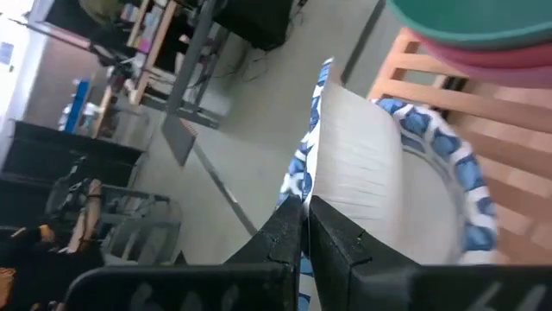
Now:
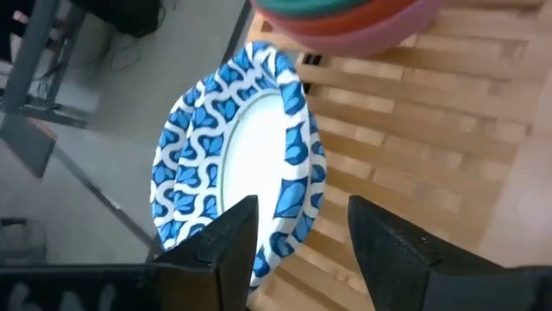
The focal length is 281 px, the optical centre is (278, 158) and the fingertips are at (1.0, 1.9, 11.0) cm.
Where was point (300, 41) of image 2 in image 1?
[459, 70]
